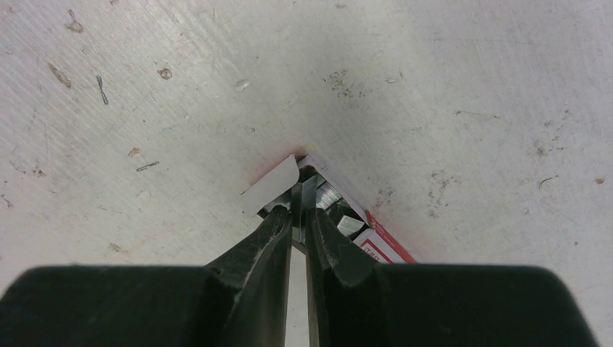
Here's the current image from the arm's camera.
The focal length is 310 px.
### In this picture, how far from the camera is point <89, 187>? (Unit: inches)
That's 6.3 inches.

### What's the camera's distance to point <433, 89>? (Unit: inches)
Around 5.4 inches.

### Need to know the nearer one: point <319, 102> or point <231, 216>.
The nearer one is point <319, 102>.

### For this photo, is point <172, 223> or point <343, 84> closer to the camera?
Point <343, 84> sits closer.

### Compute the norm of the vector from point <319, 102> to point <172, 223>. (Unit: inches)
About 4.1 inches apart.

